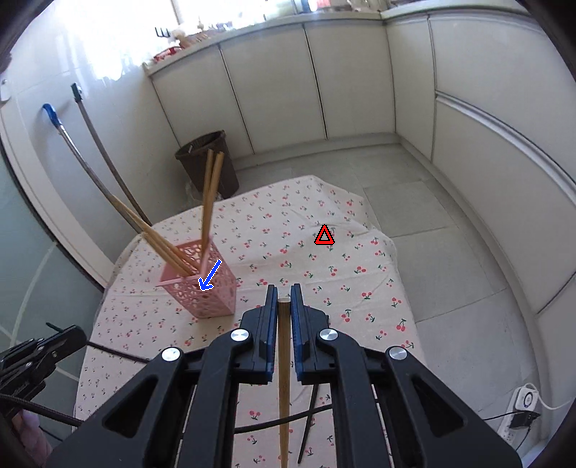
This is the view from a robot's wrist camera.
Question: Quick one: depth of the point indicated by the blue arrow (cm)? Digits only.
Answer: 26.4

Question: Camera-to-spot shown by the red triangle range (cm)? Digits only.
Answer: 37.3

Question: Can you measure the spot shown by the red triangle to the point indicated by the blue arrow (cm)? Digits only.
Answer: 21.6

